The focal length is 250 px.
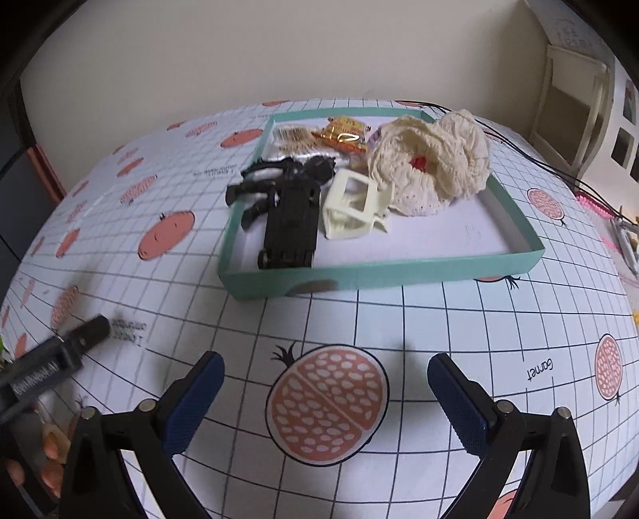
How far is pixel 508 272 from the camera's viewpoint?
0.149 metres

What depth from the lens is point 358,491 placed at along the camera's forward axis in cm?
8.9

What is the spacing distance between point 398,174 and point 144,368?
235mm

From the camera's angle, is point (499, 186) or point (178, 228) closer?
point (499, 186)

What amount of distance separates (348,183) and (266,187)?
0.060 meters

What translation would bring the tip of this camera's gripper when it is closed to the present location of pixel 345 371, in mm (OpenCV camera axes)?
(11, 12, -3)

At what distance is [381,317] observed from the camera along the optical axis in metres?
0.143

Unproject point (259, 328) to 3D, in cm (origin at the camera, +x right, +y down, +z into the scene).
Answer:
(-3.9, 2.8, 14.5)

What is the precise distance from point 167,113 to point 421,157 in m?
0.708

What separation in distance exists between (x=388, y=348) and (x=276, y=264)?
3.29 inches

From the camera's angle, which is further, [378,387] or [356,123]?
[356,123]

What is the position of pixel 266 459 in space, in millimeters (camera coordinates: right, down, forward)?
(-30, 92, 101)

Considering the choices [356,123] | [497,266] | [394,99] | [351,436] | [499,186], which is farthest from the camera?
[394,99]

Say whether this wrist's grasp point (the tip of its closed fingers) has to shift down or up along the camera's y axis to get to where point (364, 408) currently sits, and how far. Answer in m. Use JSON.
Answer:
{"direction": "down", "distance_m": 0.029}

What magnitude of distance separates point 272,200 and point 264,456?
0.155 m

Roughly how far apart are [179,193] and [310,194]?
0.647ft

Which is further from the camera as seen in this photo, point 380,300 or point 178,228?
point 178,228

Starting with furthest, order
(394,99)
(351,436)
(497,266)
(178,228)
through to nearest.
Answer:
(394,99) > (178,228) > (497,266) > (351,436)

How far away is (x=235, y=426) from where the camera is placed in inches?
4.38

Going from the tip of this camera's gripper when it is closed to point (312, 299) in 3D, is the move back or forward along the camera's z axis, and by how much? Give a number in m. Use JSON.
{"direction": "forward", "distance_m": 0.024}

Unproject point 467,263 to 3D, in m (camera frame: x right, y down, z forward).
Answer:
(0.090, -0.012, 0.136)

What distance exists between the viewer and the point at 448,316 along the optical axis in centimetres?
13.9

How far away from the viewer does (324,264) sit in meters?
0.167

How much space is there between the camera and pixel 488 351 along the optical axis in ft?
0.404

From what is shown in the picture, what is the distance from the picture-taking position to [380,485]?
8.9cm

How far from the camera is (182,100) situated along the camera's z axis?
0.440 meters

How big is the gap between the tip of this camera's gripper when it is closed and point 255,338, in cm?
4.4
